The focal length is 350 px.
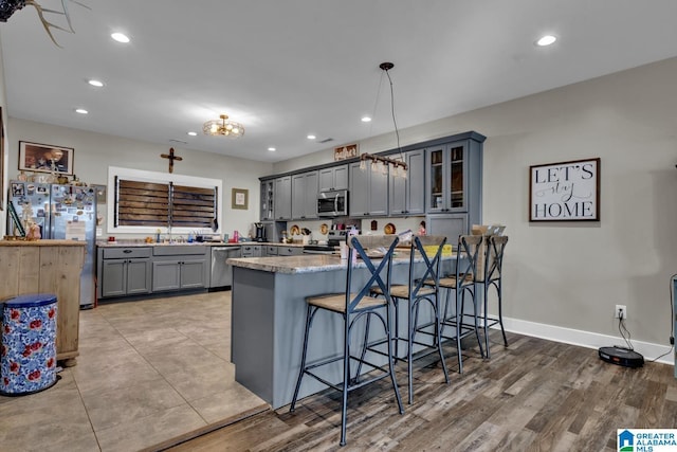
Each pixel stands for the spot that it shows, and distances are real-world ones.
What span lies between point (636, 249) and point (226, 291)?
5741 mm

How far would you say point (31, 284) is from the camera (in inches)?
101

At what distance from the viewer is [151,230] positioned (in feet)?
20.0

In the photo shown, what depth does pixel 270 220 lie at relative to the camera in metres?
7.35

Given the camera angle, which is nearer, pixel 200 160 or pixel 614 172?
pixel 614 172

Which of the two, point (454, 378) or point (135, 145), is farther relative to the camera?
point (135, 145)

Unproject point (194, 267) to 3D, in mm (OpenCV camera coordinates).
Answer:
(-2435, 696, 5891)

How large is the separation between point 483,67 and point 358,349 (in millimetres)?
2795

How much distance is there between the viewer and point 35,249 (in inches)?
102

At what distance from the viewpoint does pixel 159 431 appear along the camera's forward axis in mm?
1843

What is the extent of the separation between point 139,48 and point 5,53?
1254mm

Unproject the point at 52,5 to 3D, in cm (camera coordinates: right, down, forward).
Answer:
(-206, -158, 251)

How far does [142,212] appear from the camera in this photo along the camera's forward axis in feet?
19.8

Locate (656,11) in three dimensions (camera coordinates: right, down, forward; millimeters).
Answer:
(2248, -1519, 2471)

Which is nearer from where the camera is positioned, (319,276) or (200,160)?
(319,276)

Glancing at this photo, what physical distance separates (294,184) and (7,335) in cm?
500

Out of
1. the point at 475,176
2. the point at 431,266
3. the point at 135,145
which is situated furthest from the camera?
the point at 135,145

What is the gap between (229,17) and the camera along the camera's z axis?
2600 millimetres

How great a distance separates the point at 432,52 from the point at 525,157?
1.72 metres

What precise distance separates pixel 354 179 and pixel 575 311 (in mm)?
3414

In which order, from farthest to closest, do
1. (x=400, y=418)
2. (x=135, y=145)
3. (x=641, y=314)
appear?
(x=135, y=145), (x=641, y=314), (x=400, y=418)

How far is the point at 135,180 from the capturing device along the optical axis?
19.5 feet

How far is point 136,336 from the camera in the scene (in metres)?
3.53
